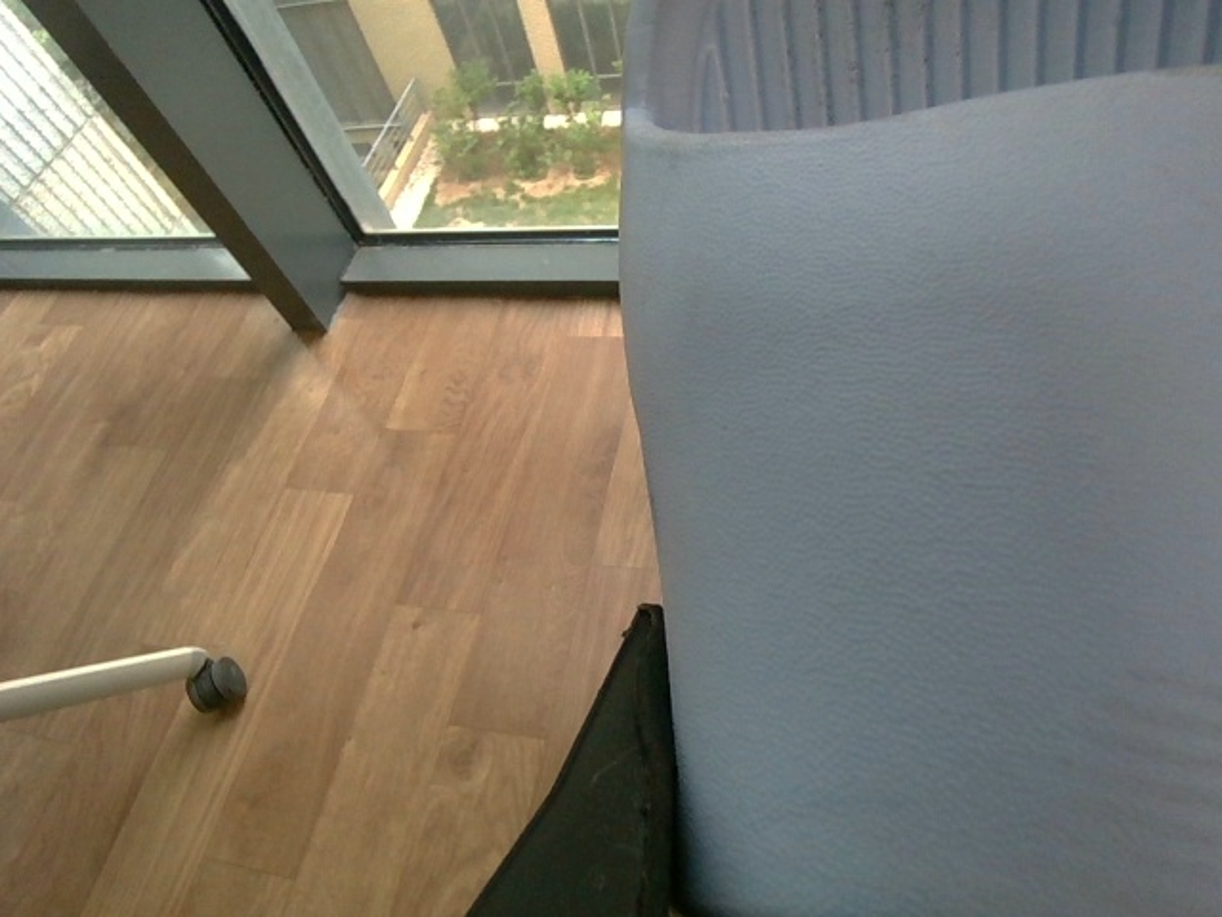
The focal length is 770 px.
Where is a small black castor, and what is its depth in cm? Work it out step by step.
Pixel: (218, 686)
Edge pixels: (205, 663), (227, 706)
Size in pixels = √((227 − 205)² + (706 − 663)²) = 48 px
Real size ≈ 4.7 cm
Distance from the camera = focal length × real size / size in pixels = 770 × 4.7 / 48 = 75.4 cm
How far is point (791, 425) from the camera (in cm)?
6.7
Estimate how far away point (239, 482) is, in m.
0.938
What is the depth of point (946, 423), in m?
0.064
